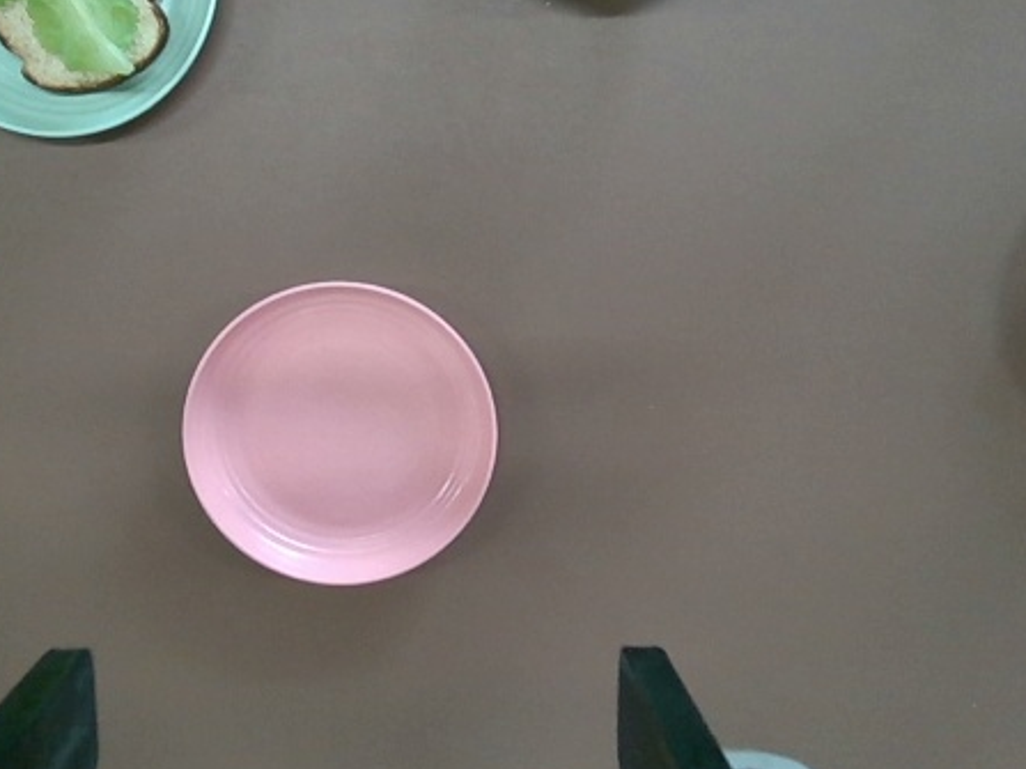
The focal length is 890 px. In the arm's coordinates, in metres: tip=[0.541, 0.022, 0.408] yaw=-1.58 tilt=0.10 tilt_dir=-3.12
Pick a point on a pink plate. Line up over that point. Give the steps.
Pink plate: pixel (340, 428)
Spot straight below the gripper: (397, 307)
Error right in the picture ≈ -0.039 m
Error up in the picture ≈ -0.081 m
Picture right, in the arm's axes = (cos(yaw), sin(yaw)) = (cos(-1.58), sin(-1.58)) = (-0.009, -1.000)
Picture up, in the arm's axes = (-sin(yaw), cos(yaw)) = (1.000, -0.009)
Move = error right × picture right + error up × picture up = -0.039 × (-0.009, -1.000) + (-0.081) × (1.000, -0.009) = (-0.081, 0.040) m
Goal = tip + move = (0.541, 0.022) + (-0.081, 0.040) = (0.460, 0.062) m
Distance to move = √((-0.081)² + 0.040²) = 0.090 m
Lined up before the move (within 0.02 m)? 0.090 ≥ 0.02, so no
